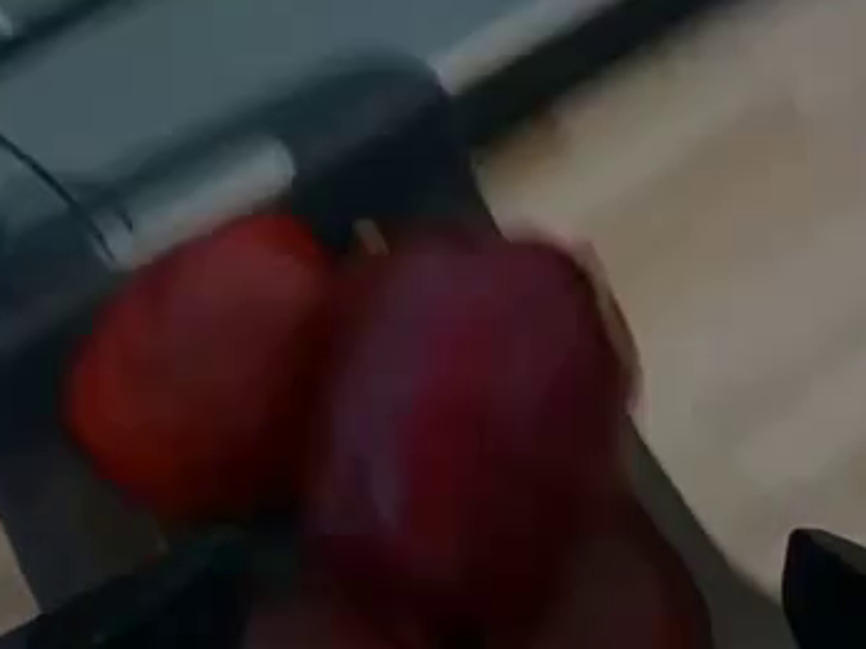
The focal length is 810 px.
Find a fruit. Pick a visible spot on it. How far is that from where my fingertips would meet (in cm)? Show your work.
Where the fingertips would meet: at (533, 573), depth ≈ 11.0 cm
Fruit: at (188, 390), depth ≈ 19.1 cm
Ahead = object depth - fingertip depth = 19.1 - 11.0 = 8.1 cm
Right of the fingertips ≈ -7.4 cm
Down from the fingertips ≈ -2.9 cm
Straight-line distance = sqrt(ahead^2 + right^2 + down^2) = sqrt(8.1^2 + (-7.4)^2 + (-2.9)^2) = 11.3 cm
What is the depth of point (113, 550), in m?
0.184
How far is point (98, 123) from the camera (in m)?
1.240
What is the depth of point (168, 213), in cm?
20.7
